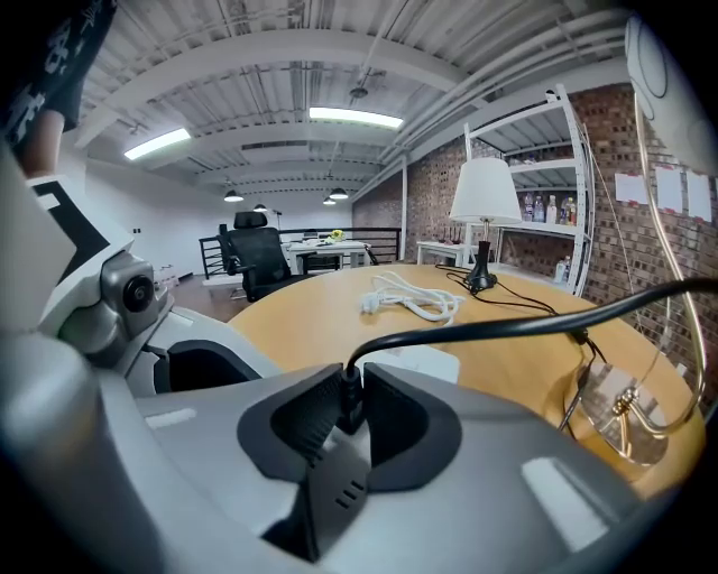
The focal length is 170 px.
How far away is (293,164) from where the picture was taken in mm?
3254

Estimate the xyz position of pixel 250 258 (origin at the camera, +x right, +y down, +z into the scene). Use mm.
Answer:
(-911, -191, 1249)

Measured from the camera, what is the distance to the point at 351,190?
4.581 metres

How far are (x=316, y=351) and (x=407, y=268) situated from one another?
538mm

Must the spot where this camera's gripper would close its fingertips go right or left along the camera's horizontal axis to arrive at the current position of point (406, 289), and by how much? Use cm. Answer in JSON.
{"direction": "right", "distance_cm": 9.9}

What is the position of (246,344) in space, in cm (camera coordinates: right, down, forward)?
(-7.0, 3.9, 8.9)

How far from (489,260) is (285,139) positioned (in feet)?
11.127

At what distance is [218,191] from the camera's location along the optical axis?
3608 mm

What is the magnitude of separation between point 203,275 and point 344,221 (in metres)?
3.988

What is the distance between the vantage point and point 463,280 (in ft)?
1.562

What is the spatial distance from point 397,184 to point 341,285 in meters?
3.520

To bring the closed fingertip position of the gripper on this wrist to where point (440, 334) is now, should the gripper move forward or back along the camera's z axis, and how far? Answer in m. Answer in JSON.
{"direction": "back", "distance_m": 0.045}

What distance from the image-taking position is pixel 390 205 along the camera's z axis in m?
3.575

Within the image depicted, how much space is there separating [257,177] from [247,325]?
5226mm

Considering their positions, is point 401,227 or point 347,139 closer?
point 347,139

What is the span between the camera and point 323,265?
3.143 metres

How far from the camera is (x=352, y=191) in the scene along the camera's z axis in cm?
460.2

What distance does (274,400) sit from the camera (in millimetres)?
55

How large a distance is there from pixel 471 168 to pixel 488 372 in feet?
1.536

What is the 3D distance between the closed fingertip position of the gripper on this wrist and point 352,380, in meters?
0.015

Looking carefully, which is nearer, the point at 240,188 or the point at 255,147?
the point at 255,147

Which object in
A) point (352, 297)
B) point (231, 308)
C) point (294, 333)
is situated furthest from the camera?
point (231, 308)

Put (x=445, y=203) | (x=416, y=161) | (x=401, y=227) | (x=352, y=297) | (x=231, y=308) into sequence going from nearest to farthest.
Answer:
(x=352, y=297), (x=231, y=308), (x=445, y=203), (x=416, y=161), (x=401, y=227)

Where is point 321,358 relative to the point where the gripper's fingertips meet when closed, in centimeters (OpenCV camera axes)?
(-4.1, 4.2, 8.7)

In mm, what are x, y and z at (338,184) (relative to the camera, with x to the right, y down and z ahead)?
(-638, -2799, 4438)

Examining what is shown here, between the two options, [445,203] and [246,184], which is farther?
[246,184]

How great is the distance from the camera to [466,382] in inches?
5.70
